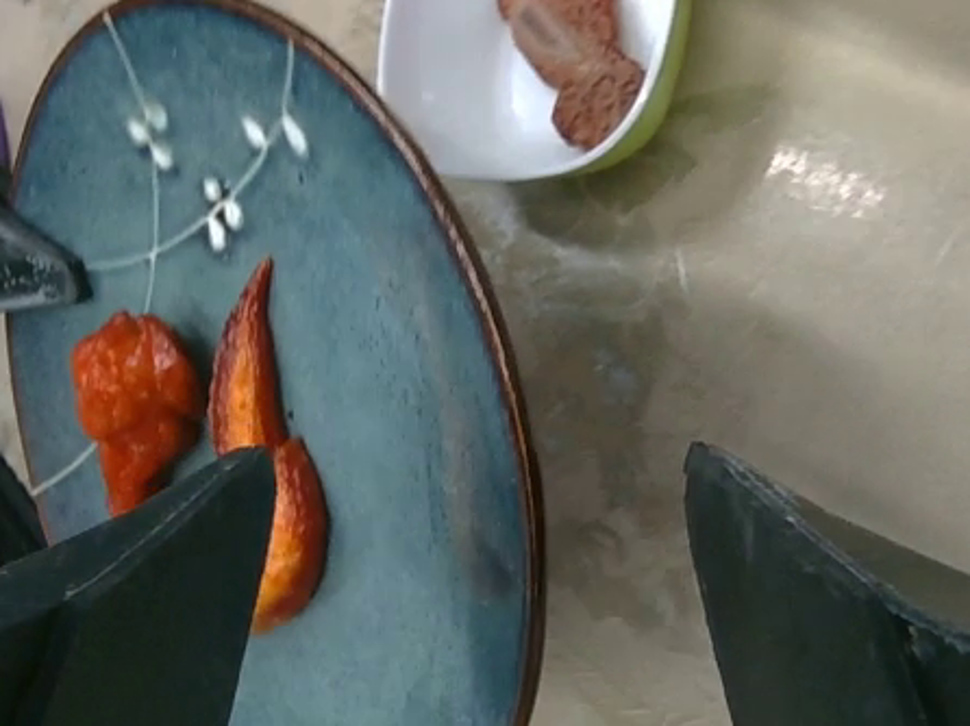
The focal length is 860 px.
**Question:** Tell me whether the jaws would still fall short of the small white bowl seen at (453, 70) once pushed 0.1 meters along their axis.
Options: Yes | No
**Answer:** Yes

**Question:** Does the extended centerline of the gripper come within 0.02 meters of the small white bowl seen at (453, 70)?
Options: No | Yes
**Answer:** No

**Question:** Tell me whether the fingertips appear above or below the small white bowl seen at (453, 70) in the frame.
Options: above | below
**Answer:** below

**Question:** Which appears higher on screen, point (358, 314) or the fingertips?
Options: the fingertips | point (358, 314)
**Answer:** point (358, 314)

